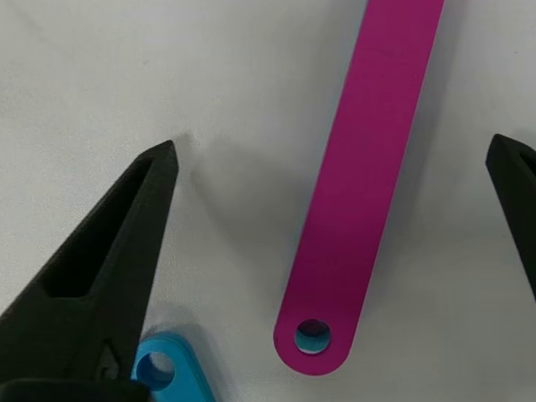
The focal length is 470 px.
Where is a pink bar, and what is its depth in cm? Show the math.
Position in the image: (348, 209)
Opposite edges: (332, 127), (404, 148)
Apparent size = √((404 − 332)² + (148 − 127)²) = 75 px
Actual size ≈ 2.0 cm
Depth = focal length × actual size ÷ apparent size = 470 × 2.0 ÷ 75 = 12.5 cm
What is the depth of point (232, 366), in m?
0.129
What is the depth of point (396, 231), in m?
0.132
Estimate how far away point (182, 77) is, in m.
0.138
